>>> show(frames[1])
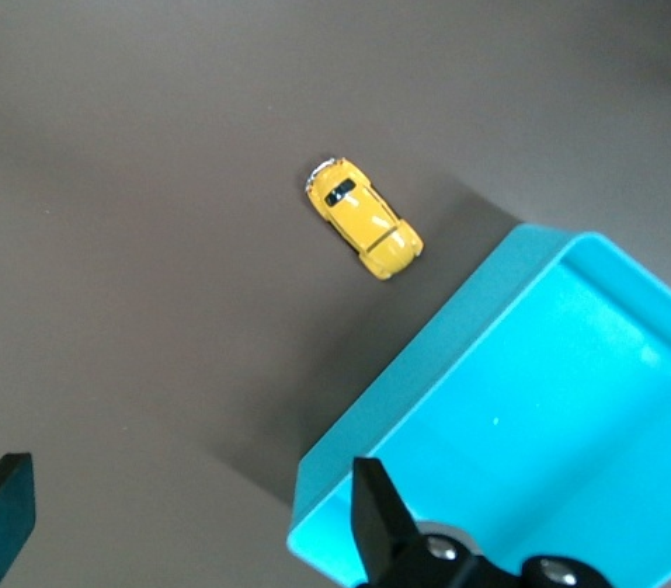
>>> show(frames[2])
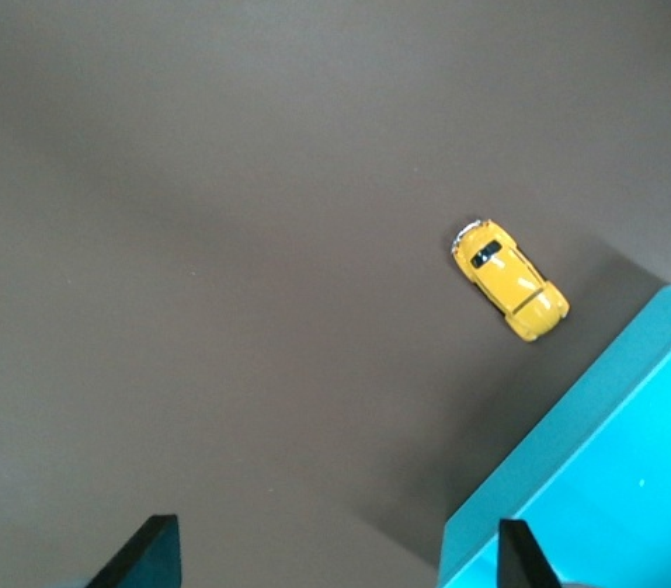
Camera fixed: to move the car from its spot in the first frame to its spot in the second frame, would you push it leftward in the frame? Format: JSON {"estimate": "no"}
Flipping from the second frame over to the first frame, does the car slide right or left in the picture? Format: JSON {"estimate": "left"}
